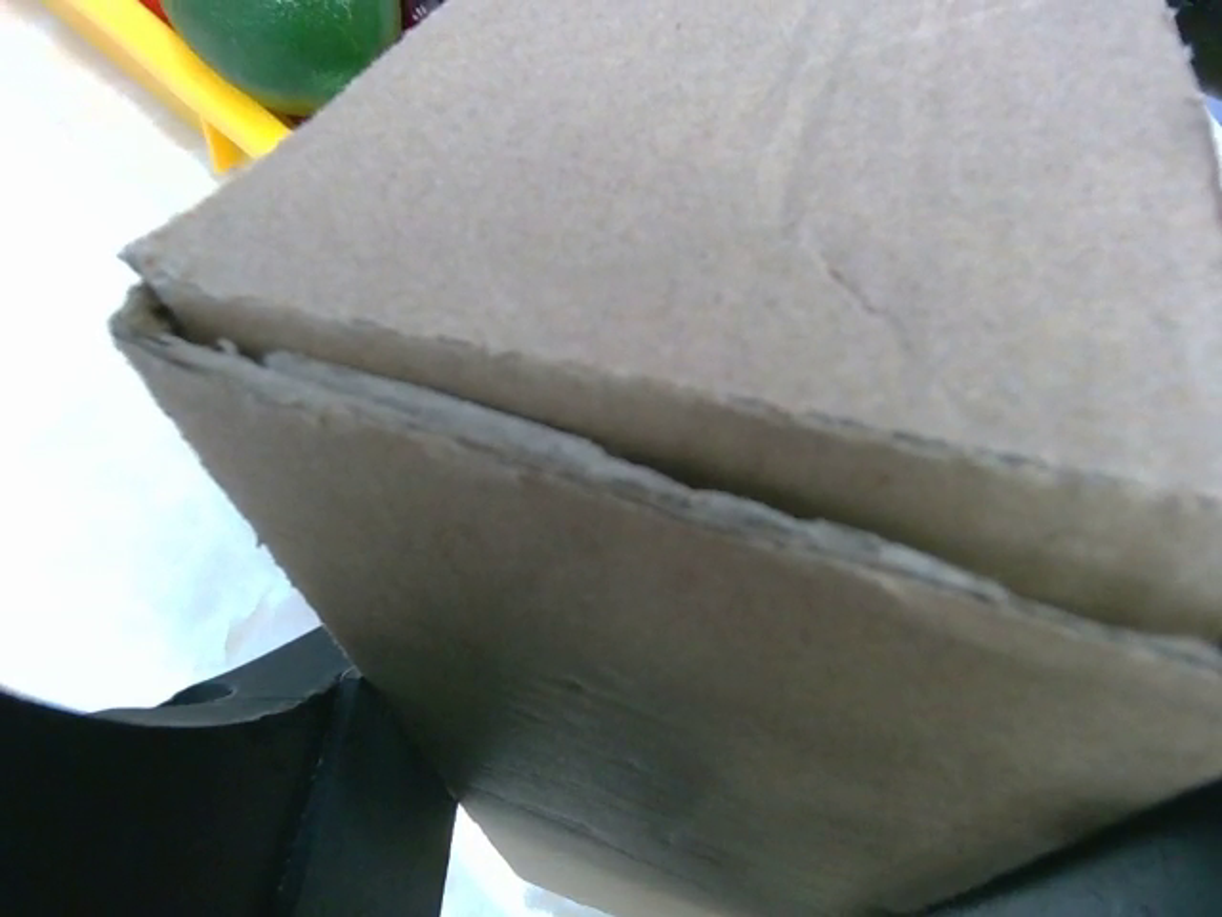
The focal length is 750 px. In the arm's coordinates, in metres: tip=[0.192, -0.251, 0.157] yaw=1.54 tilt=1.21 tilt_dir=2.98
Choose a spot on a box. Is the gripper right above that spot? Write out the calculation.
Box: at (711, 390)
Where the gripper would land: (625, 555)
Error right in the picture ≈ -0.030 m, after correcting for the viewing angle (in raw pixels, the point is right of the landing spot)
Error up in the picture ≈ -0.011 m, after correcting for the viewing angle (in raw pixels, the point is above the landing spot)
Picture right, in the arm's axes = (cos(yaw), sin(yaw)) = (cos(1.54), sin(1.54)) = (0.031, 1.000)
Picture up, in the arm's axes = (-sin(yaw), cos(yaw)) = (-1.000, 0.031)
Move = error right × picture right + error up × picture up = -0.030 × (0.031, 1.000) + (-0.011) × (-1.000, 0.031) = (0.010, -0.030) m
New position = tip + move = (0.192, -0.251) + (0.010, -0.030) = (0.202, -0.281) m
Distance to move = √(0.010² + (-0.030)²) = 0.032 m
Lined up (within 0.02 m)? 0.032 ≥ 0.02, so no
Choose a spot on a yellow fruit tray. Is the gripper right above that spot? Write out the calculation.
Yellow fruit tray: at (239, 128)
Where the gripper would land: (625, 555)
Error right in the picture ≈ -0.101 m
Error up in the picture ≈ 0.142 m
Picture right, in the arm's axes = (cos(yaw), sin(yaw)) = (cos(1.54), sin(1.54)) = (0.031, 1.000)
Picture up, in the arm's axes = (-sin(yaw), cos(yaw)) = (-1.000, 0.031)
Move = error right × picture right + error up × picture up = -0.101 × (0.031, 1.000) + 0.142 × (-1.000, 0.031) = (-0.145, -0.097) m
New position = tip + move = (0.192, -0.251) + (-0.145, -0.097) = (0.047, -0.348) m
Distance to move = √((-0.145)² + (-0.097)²) = 0.174 m
Lined up (within 0.02 m)? 0.174 ≥ 0.02, so no
